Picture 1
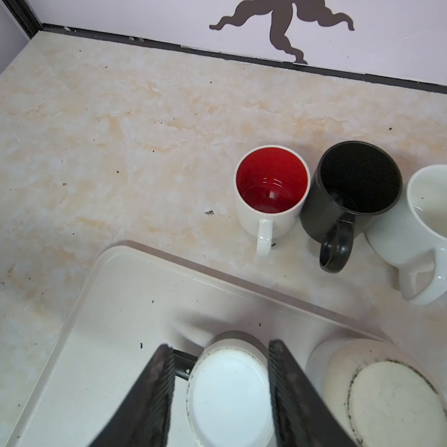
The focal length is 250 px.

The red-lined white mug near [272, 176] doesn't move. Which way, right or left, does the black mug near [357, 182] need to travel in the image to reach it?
left

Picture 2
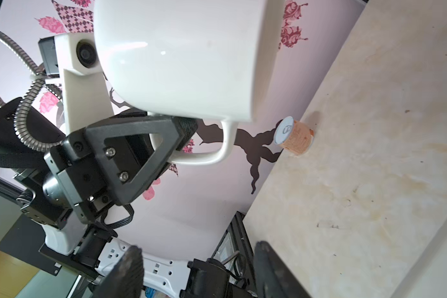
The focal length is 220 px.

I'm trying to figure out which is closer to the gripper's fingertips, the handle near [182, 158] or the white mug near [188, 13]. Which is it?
the handle

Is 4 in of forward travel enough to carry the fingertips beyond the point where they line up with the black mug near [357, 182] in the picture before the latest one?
no

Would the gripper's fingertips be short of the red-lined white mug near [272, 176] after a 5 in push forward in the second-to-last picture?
yes

